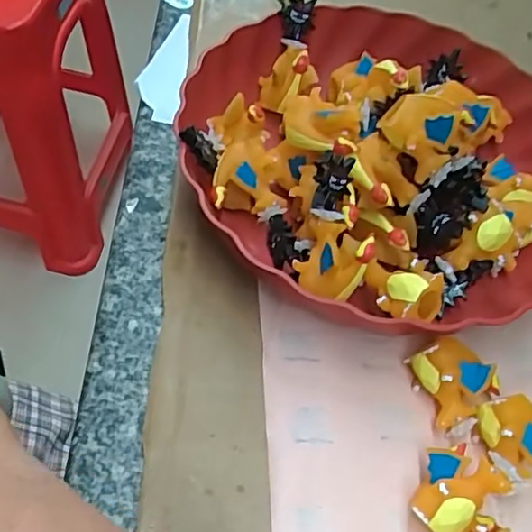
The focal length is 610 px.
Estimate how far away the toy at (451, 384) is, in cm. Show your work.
Opposite edges: (432, 343), (475, 416)
Physical span ~ 4.2 cm
Apparent span = sqrt((475 - 432)**2 + (416 - 343)**2) = 85 px
Distance = focal length * physical span / apparent span = 610 * 4.2 / 85 = 30.1 cm
